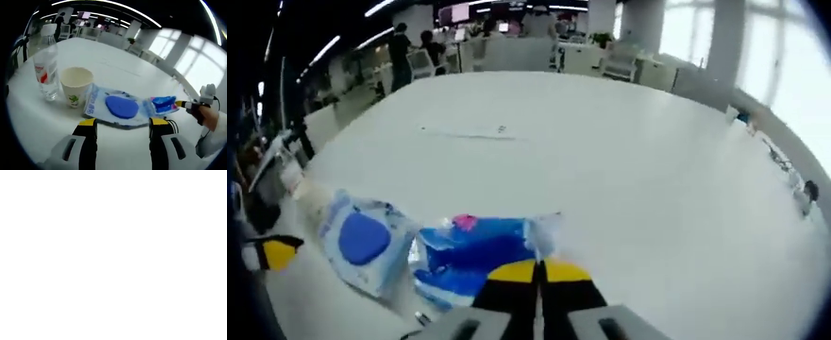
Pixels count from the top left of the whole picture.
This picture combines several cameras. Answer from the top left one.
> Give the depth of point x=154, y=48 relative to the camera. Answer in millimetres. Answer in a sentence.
Looking through the camera, point x=154, y=48 is about 3317 mm away.
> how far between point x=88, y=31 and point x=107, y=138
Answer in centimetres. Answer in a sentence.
A straight line from point x=88, y=31 to point x=107, y=138 would be 323.4 cm long.
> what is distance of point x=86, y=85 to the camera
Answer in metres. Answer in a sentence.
The camera sees point x=86, y=85 at a depth of 0.129 m.
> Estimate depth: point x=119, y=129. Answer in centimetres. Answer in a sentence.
The estimated depth of point x=119, y=129 from the camera is 17.1 cm.
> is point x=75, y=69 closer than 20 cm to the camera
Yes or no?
Yes.
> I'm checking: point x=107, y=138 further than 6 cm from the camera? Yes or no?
Yes.
